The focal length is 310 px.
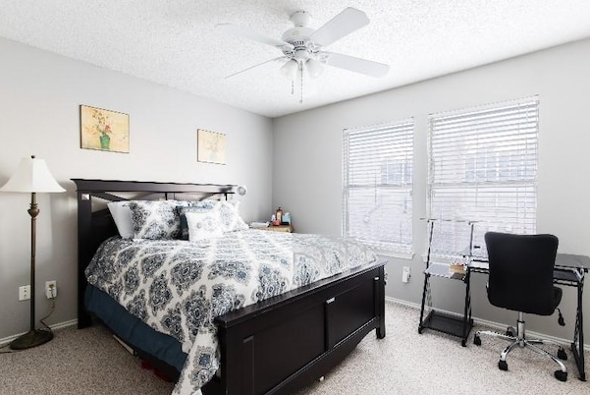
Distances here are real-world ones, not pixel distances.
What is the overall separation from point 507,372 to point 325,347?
1307mm

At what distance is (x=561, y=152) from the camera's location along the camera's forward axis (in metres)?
2.58

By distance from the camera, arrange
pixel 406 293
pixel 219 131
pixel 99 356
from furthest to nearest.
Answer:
pixel 219 131, pixel 406 293, pixel 99 356

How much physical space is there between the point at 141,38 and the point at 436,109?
2.86 metres

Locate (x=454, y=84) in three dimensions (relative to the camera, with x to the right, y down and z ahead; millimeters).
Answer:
(1635, -1163, 3178)

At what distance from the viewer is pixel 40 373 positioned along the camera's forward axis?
7.09 ft

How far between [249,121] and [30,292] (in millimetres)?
3142

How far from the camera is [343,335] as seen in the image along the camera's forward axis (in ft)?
7.38

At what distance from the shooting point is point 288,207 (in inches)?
186

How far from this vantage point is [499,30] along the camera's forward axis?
2.37m

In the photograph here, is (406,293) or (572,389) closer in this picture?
(572,389)

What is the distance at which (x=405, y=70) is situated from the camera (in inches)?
123

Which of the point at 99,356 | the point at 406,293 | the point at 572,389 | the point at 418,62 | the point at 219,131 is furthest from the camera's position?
the point at 219,131

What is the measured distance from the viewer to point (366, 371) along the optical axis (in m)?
2.18

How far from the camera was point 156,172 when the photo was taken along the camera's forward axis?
355 cm

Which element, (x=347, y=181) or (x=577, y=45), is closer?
(x=577, y=45)

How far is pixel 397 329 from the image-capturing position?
2.88 meters

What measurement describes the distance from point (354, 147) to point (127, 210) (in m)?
2.70

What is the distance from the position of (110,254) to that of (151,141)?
1.41m

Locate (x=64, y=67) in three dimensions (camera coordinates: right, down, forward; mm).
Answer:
(-2105, -1188, 2909)

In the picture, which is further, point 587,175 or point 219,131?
point 219,131

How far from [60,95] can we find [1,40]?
52cm

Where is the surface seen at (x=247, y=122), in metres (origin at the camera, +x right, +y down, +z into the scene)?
(-0.68, -1.10, 4.58)
